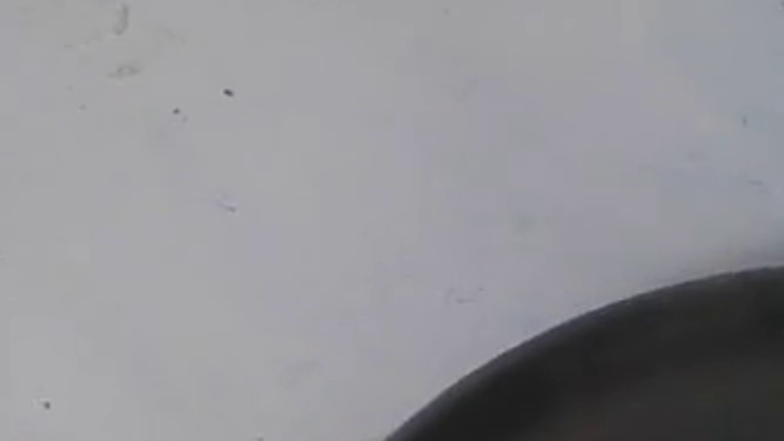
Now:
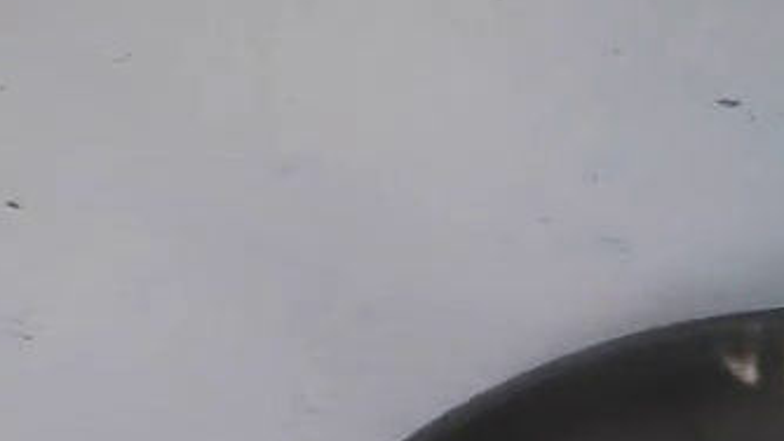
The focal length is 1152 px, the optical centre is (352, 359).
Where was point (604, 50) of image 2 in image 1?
[776, 2]
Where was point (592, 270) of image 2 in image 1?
[729, 207]
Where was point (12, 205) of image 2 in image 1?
[228, 93]
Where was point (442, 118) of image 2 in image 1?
[614, 52]
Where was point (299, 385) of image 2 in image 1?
[454, 278]
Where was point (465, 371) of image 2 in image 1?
[601, 283]
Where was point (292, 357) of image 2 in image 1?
[451, 253]
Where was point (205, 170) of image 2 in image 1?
[395, 78]
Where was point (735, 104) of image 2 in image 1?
out of view
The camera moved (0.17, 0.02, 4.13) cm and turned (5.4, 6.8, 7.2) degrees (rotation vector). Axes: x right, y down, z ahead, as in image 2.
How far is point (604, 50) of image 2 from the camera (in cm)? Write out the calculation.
In image 1: (776, 2)
Lens distortion: small
With the camera's turn undone = (776, 2) rotated by (-5.4, -6.8, -7.2) degrees = (580, 89)
Parallax in y = 89 - 50 = 39 px
Pixels from centre = 89 - 359 = -270 px
Depth = (focal length · move down - pixels from centre · move ahead) / parallax = (1152 · 0.02 - (-270) · 4.13) / 39 = (23.04 - (-1115.1)) / 39 = 1138.14 / 39 = 29.2 cm
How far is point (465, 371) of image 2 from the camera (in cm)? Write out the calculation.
In image 1: (601, 283)
Lens distortion: small
With the camera's turn undone = (601, 283) rotated by (-5.4, -6.8, -7.2) degrees = (456, 370)
Parallax in x = 456 - 465 = -9 px, too small to triangulate
Depth by eye ≈ 23.7 cm
